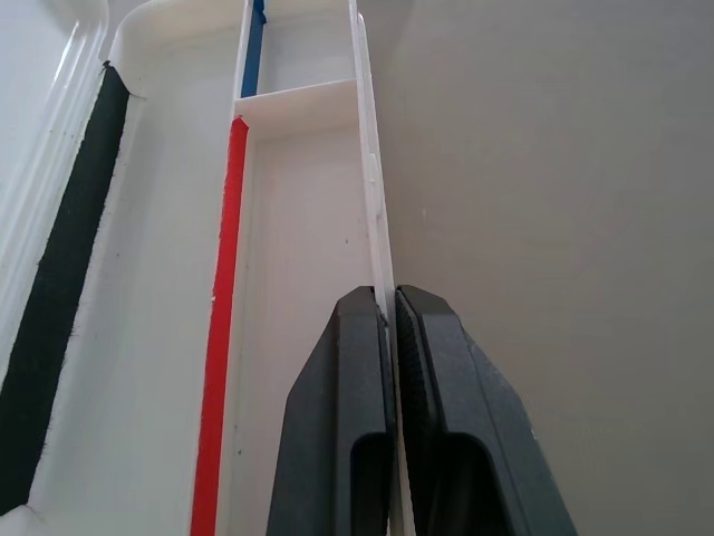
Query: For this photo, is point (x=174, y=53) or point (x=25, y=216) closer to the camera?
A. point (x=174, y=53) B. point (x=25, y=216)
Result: B
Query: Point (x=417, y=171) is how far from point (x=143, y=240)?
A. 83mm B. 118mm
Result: A
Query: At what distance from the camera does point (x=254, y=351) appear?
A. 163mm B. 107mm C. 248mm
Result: B
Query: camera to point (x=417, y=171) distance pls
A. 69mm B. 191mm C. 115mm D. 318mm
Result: C
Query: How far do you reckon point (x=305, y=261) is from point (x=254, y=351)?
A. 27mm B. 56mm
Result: A
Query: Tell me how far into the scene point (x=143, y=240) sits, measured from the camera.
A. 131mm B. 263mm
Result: A
